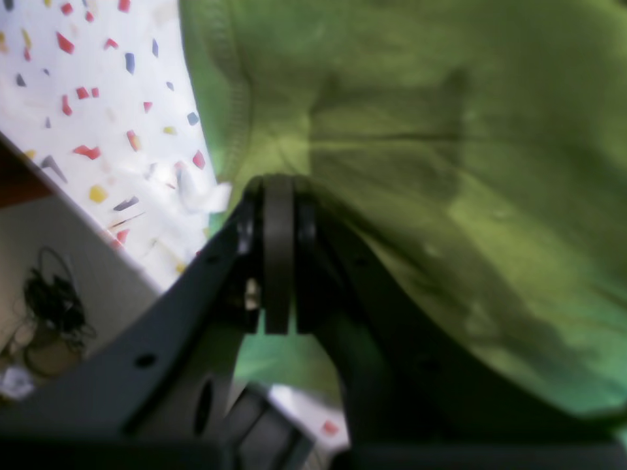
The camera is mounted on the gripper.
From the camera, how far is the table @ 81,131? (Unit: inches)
Approx. 8.1 in
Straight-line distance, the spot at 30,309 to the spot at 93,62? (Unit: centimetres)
Approx. 230.7 cm
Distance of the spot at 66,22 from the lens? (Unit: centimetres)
Approx. 18.6 cm
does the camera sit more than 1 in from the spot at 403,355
Yep
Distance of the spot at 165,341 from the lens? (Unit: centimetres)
Approx. 6.0 cm
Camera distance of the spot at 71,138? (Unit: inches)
Approx. 8.2 in
